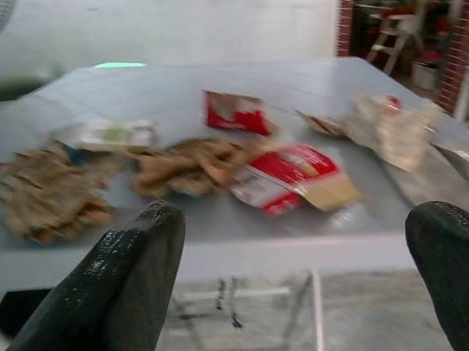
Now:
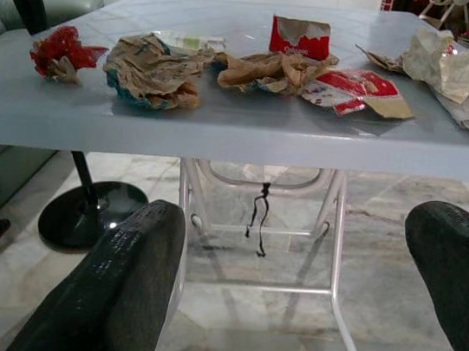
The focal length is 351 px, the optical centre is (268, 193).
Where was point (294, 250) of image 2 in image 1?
[276, 307]
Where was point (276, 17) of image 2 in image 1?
[207, 92]
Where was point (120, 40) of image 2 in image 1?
[17, 154]
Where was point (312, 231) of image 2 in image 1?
[291, 286]
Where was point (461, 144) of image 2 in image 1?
hidden
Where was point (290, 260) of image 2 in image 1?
[274, 319]
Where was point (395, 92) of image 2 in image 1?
[336, 169]
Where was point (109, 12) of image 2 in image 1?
[43, 96]
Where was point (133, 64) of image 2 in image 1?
[31, 181]
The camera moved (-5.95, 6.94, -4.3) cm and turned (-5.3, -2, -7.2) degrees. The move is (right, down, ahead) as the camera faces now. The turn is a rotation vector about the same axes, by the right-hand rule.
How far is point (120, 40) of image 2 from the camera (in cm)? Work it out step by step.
In image 1: (17, 154)
Lens distortion: small
With the camera's turn undone = (17, 154) rotated by (5.3, 2, 7.2) degrees = (39, 92)
Disparity in x = 39 - 120 = -81 px
Pixels from centre = 39 - 268 = -229 px
Depth = (focal length * move right - pixels from centre * move ahead) / disparity = (351 * (-5.95) - (-229) * (-4.3)) / (-81) = (-2088.45 - 984.7) / (-81) = -3073.15 / (-81) = 37.9 cm
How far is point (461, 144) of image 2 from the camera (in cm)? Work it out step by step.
In image 1: hidden, so can't triangulate
Estimated depth ≈ 34.5 cm
